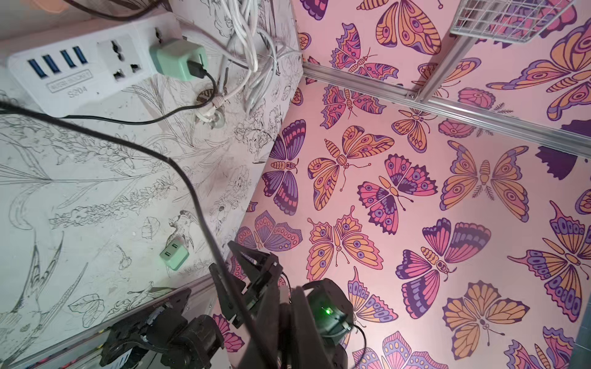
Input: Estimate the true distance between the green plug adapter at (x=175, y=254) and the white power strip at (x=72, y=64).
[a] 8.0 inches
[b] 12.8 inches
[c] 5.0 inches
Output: b
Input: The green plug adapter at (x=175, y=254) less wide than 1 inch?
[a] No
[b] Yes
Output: a
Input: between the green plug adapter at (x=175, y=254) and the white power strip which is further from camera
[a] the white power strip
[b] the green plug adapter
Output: b
